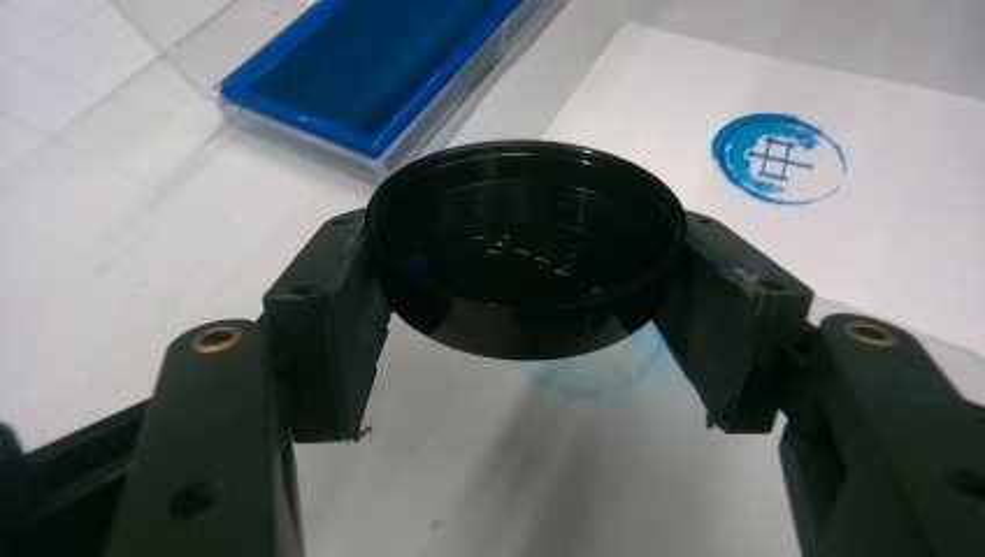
**Question:** Tell me if the round blue imprint at <777, 156> would slide into a 9 cm opening without touching the sides.
**Answer:** yes

